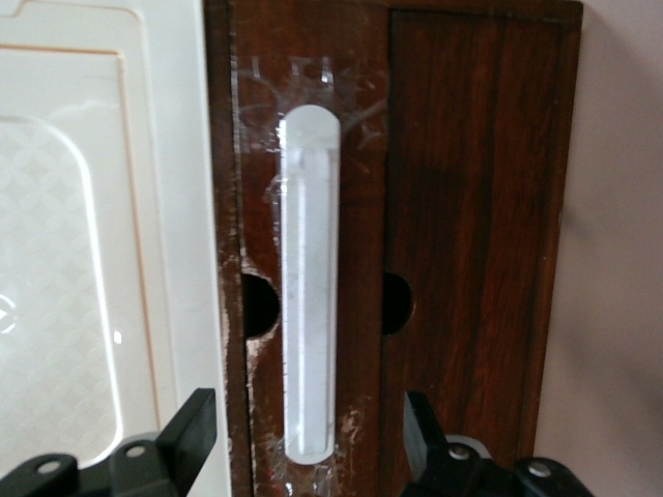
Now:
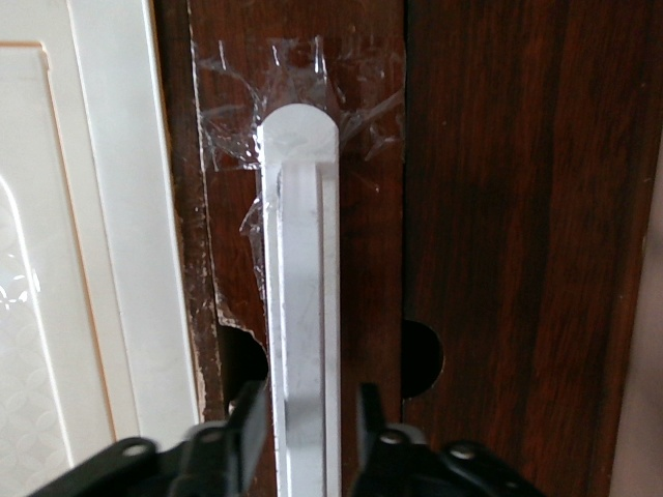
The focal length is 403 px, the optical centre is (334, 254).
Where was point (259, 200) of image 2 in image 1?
[279, 176]
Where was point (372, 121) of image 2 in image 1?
[364, 120]
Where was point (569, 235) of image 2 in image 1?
[506, 210]
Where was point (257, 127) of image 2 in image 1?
[280, 121]
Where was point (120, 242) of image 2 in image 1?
[168, 207]
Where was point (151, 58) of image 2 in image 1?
[202, 66]
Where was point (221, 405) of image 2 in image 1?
[240, 340]
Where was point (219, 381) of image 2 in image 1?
[239, 320]
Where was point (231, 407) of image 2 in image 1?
[248, 342]
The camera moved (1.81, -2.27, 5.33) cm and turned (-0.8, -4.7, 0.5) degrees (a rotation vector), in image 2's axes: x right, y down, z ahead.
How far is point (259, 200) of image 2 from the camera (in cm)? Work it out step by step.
In image 1: (279, 176)
Lens distortion: small
Without the rotation = (279, 176) rotated by (0.8, 4.7, -0.5) degrees = (312, 171)
Shift in x = 312 − 259 = 53 px
Pixels from centre = 312 − 334 = -22 px
Depth = (focal length × move right − pixels from centre × move ahead) / shift = (403 × 1.81 − (-22) × 5.33) / 53 = (729.43 − (-117.26)) / 53 = 846.69 / 53 = 16.0 cm
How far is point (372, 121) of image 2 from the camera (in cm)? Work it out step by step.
In image 1: (364, 120)
Lens distortion: small
Without the rotation = (364, 120) rotated by (0.8, 4.7, -0.5) degrees = (397, 112)
Shift in x = 397 − 372 = 25 px
Pixels from centre = 397 − 334 = 63 px
Depth = (focal length × move right − pixels from centre × move ahead) / shift = (403 × 1.81 − 63 × 5.33) / 25 = (729.43 − 335.79) / 25 = 393.64 / 25 = 15.7 cm
